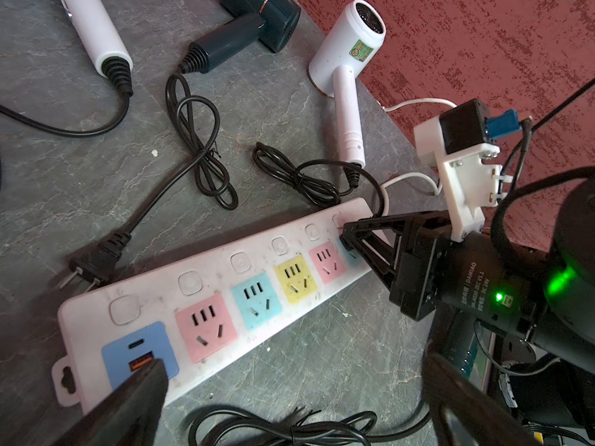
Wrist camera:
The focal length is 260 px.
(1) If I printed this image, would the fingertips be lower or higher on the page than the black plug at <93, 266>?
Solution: Lower.
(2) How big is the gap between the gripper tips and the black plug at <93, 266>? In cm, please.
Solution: Roughly 16.7 cm.
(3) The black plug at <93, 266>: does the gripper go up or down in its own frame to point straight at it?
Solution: Down.
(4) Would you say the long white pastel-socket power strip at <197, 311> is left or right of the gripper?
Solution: Left.
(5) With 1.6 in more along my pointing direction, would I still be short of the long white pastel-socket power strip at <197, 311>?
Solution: Yes.
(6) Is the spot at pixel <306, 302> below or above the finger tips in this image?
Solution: Above.
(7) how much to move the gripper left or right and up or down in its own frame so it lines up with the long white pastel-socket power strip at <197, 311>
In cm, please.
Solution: 6.8 cm left, 4.9 cm down.
